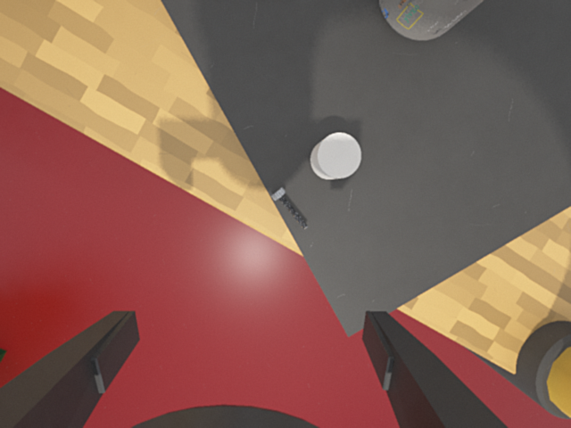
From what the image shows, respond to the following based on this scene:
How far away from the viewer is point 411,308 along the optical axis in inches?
9.61

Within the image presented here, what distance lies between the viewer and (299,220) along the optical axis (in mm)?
215

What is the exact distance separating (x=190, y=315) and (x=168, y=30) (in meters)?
1.042

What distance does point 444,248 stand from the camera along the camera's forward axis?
23.9cm

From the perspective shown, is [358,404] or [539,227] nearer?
[539,227]

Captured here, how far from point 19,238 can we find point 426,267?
131.3 cm

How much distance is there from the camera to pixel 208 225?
1.009m

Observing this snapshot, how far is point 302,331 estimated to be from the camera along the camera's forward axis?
3.580ft

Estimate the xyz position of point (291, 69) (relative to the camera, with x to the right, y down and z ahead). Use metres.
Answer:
(0.005, -0.117, 0.210)

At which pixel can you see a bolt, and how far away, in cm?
(288, 206), 21.3 cm

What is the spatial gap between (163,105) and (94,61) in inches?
2.31

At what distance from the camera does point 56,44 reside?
0.635ft

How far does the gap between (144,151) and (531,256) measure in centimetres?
36.6

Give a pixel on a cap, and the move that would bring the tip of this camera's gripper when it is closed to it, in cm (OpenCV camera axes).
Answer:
(335, 156), offset (5.3, -9.4, 7.3)

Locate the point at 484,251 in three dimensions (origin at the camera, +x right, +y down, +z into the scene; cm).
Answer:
(18.7, 3.5, 24.3)

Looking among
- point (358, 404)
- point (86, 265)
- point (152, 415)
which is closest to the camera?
point (86, 265)

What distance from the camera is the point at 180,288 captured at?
3.356ft

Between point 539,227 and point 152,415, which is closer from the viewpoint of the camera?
point 539,227

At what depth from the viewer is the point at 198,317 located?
104.2 centimetres
